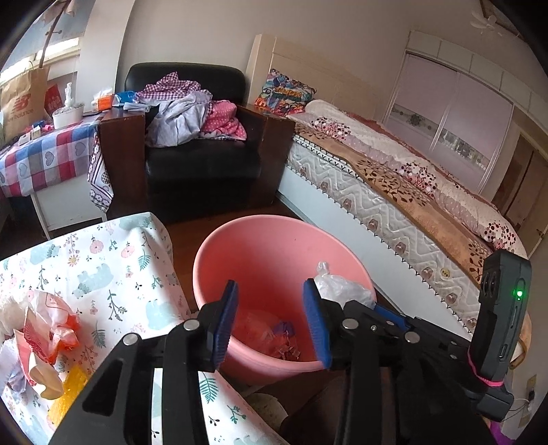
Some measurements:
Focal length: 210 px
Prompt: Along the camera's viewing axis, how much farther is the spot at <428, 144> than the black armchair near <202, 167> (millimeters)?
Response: 1209 millimetres

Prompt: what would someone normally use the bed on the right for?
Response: it's normally used for sleeping or lying down.

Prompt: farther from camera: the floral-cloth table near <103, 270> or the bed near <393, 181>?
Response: The bed

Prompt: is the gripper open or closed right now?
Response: it's open, with a gap between the two black fingers.

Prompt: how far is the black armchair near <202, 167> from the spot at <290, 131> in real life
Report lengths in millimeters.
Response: 482 millimetres

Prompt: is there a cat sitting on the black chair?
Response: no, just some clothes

